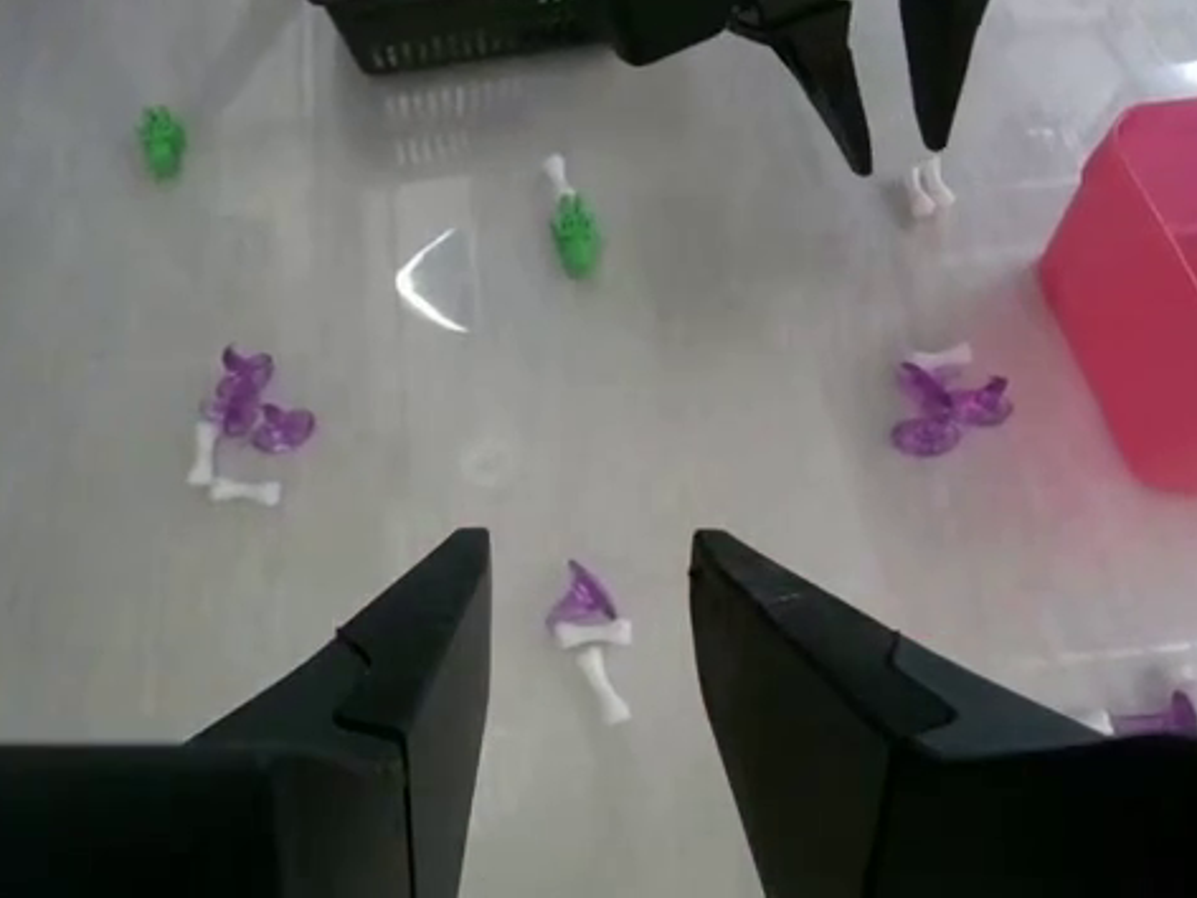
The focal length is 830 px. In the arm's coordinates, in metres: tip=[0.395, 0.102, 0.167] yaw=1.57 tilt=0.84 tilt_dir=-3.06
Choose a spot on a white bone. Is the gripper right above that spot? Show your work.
White bone: pixel (602, 681)
Going straight down, the gripper lands at: (615, 744)
Gap right in the image ≈ -0.003 m
Gap up in the image ≈ 0.019 m
Image right, in the arm's axes = (cos(yaw), sin(yaw)) = (cos(1.57), sin(1.57)) = (0.001, 1.000)
Image up, in the arm's axes = (-sin(yaw), cos(yaw)) = (-1.000, 0.001)
Move = gap right × image right + gap up × image up = -0.003 × (0.001, 1.000) + 0.019 × (-1.000, 0.001) = (-0.019, -0.003) m
New position = tip + move = (0.395, 0.102) + (-0.019, -0.003) = (0.376, 0.099) m
Distance to move = √((-0.019)² + (-0.003)²) = 0.019 m
Lined up (within 0.02 m)? 0.019 < 0.02, so yes
